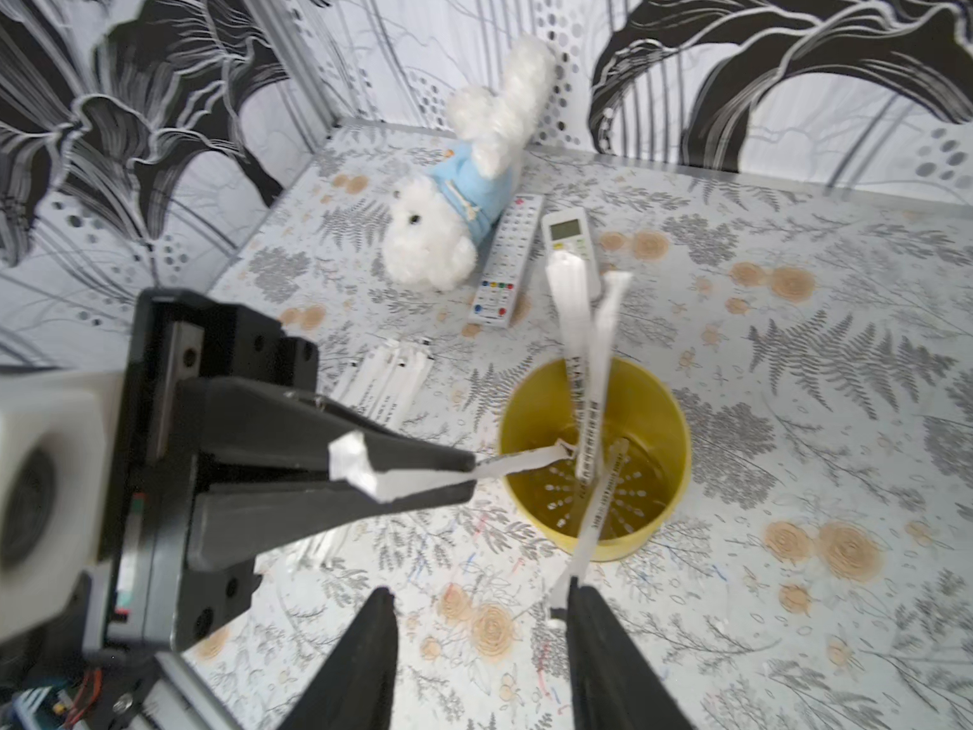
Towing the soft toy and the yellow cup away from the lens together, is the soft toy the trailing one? no
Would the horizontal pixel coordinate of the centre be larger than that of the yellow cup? no
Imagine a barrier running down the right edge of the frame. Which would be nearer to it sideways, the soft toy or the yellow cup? the yellow cup
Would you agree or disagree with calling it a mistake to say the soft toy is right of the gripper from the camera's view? agree
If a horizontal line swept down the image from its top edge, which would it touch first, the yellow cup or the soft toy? the soft toy
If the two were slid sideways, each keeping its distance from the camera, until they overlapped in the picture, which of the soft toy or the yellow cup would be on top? the yellow cup
